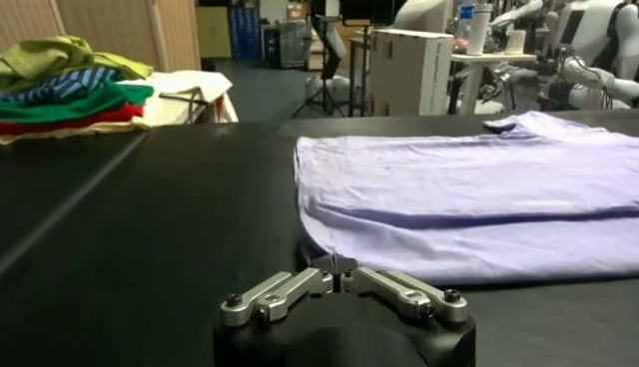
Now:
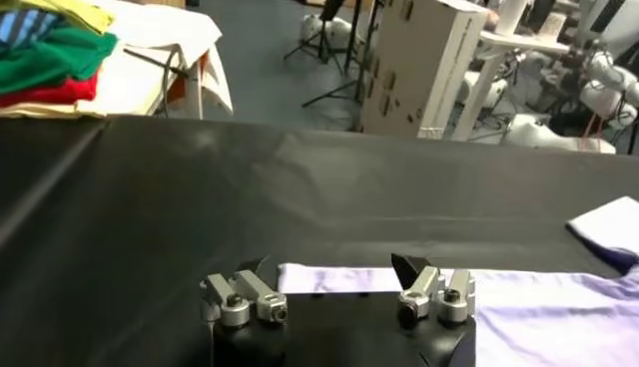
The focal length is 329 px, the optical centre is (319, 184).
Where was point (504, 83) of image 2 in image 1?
[500, 105]
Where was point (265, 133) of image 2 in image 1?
[266, 124]
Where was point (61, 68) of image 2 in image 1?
[121, 96]
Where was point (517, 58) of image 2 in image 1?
[502, 78]
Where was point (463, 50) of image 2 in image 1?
[439, 71]
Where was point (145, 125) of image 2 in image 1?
[177, 130]
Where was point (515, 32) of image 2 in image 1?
[485, 51]
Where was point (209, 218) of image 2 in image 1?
[227, 165]
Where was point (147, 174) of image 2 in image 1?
[183, 149]
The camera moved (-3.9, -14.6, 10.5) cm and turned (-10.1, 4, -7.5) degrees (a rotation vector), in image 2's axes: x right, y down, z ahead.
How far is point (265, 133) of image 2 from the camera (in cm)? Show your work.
In image 1: (266, 124)
Lens distortion: small
With the camera's turn undone = (266, 124) rotated by (10.1, -4, 7.5) degrees = (252, 52)
Parallax in y = 52 - 133 = -81 px
Pixels from centre = 52 - 184 = -132 px
Depth = (focal length × move down - pixels from centre × move ahead) / parallax = (329 × (-14.6) - (-132) × 10.5) / (-81) = (-4803.4 - (-1386)) / (-81) = -3417.4 / (-81) = 42.2 cm
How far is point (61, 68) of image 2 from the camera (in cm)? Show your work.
In image 1: (121, 96)
Lens distortion: small
With the camera's turn undone = (121, 96) rotated by (10.1, -4, 7.5) degrees = (91, -7)
Parallax in y = -7 - 68 = -75 px
Pixels from centre = -7 - 184 = -191 px
Depth = (focal length × move down - pixels from centre × move ahead) / parallax = (329 × (-14.6) - (-191) × 10.5) / (-75) = (-4803.4 - (-2005.5)) / (-75) = -2797.9 / (-75) = 37.3 cm
